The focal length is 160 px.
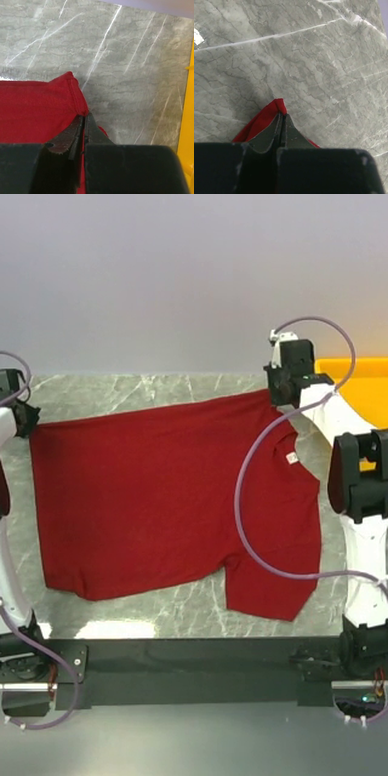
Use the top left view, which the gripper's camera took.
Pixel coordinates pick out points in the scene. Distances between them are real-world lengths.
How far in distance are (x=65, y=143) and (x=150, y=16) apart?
20.6 centimetres

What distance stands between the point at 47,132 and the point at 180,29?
0.225 metres

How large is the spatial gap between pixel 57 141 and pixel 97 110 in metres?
0.132

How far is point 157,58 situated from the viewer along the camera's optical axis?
8.47 inches

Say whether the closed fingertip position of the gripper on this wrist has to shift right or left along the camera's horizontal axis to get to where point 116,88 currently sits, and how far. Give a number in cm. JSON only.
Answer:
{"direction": "right", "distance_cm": 3.7}

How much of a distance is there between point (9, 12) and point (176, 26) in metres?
0.219

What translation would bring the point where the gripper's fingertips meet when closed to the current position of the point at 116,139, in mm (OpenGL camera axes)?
(38, -40, -66)

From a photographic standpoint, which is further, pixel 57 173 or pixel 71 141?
pixel 71 141

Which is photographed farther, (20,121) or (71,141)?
(20,121)

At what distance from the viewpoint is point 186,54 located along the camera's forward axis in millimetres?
219

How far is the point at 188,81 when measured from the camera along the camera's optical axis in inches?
8.47

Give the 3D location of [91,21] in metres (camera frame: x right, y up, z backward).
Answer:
(-0.007, 0.099, -0.205)

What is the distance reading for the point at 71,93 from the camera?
20.3 cm

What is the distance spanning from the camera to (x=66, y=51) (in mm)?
204

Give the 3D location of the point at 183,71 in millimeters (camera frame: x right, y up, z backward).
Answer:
(117, 35, -219)

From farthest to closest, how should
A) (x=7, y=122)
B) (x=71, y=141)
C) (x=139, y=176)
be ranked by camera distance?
(x=7, y=122), (x=71, y=141), (x=139, y=176)

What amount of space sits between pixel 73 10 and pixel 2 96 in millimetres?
143

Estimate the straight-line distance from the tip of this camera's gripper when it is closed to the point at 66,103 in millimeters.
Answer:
62

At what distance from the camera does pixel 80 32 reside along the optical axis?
0.204 metres

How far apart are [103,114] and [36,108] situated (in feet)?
0.286

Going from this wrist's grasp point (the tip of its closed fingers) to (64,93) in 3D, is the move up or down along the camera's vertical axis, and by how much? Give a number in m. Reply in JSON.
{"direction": "up", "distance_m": 0.022}

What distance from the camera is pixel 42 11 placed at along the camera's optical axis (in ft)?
0.652

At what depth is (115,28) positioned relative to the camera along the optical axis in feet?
0.683

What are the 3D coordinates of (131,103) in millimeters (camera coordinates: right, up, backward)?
(46, -8, -215)

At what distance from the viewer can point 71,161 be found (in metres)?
0.053

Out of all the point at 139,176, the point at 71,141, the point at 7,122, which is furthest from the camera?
the point at 7,122
